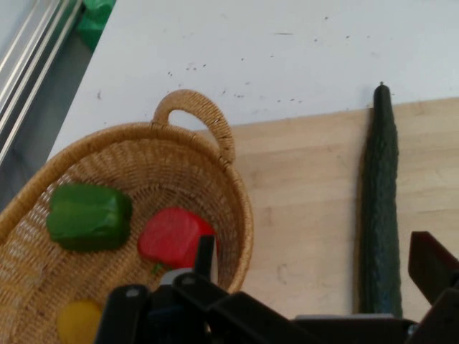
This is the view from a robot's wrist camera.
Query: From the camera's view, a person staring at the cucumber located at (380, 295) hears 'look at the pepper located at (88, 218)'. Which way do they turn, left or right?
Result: left
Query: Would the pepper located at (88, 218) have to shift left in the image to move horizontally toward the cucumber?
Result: no
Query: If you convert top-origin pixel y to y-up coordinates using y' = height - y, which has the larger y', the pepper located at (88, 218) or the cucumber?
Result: the pepper
